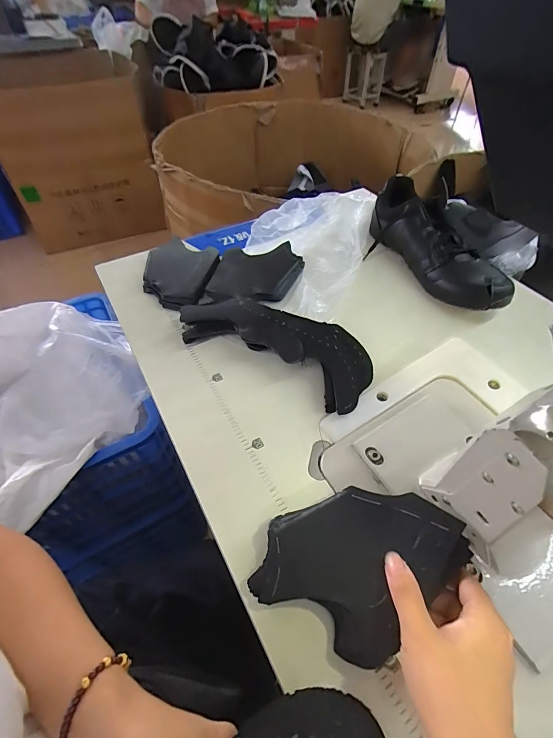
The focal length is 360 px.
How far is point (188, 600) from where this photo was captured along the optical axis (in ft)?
1.30

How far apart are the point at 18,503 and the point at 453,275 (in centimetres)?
62.9

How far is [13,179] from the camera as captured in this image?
5.259 ft

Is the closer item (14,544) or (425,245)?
(14,544)

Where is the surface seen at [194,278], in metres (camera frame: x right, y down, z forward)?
(-0.111, -0.122, 0.482)

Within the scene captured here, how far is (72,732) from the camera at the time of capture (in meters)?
0.21

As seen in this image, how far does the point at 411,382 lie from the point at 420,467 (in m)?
0.10

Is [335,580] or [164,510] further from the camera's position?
[164,510]

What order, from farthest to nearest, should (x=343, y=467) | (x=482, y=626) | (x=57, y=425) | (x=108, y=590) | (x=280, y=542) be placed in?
(x=57, y=425)
(x=108, y=590)
(x=343, y=467)
(x=280, y=542)
(x=482, y=626)

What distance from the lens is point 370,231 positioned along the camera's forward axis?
0.58 m

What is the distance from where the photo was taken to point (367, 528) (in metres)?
0.28

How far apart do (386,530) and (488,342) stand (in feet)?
1.01

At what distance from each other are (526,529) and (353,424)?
0.559ft

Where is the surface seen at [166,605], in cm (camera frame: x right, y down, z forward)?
(-11.8, 25.5, 38.5)

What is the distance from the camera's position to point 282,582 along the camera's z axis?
0.27m

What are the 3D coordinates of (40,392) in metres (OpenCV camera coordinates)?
(-0.391, 0.039, 0.591)

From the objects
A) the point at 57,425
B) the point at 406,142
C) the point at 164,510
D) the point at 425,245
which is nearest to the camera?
the point at 425,245

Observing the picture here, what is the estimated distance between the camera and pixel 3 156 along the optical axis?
1536 millimetres

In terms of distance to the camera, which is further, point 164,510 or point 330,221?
point 164,510

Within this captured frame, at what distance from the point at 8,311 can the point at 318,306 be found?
21.58 inches

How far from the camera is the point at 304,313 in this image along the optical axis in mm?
458

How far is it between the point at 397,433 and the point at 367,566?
13.0 cm

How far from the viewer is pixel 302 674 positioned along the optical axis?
0.25 metres
